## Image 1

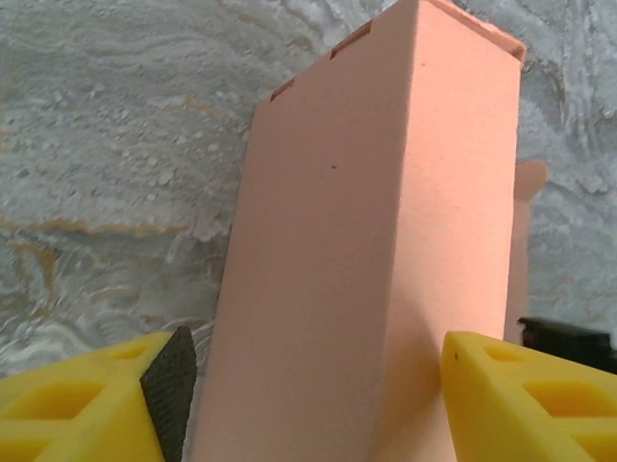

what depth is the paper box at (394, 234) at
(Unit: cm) 9.2 cm
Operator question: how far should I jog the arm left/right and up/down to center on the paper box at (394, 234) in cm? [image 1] 1.6 cm right; 2.3 cm up
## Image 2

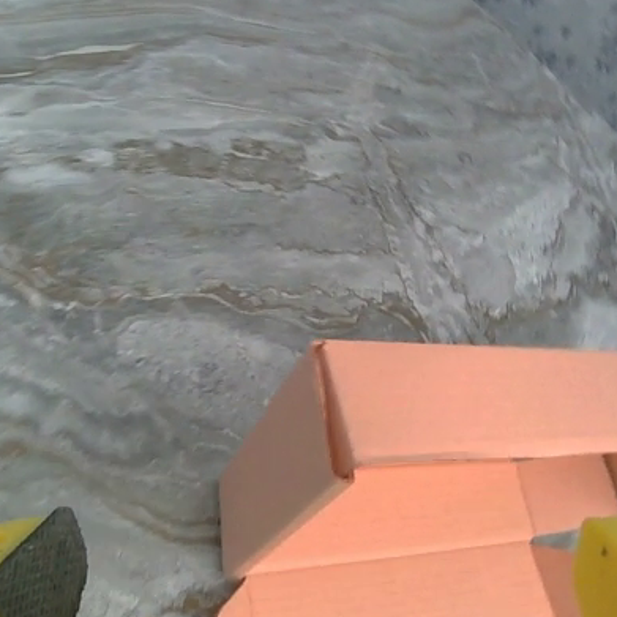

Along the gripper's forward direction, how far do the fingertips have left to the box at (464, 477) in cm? 16.6 cm
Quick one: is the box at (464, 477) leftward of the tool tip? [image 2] no
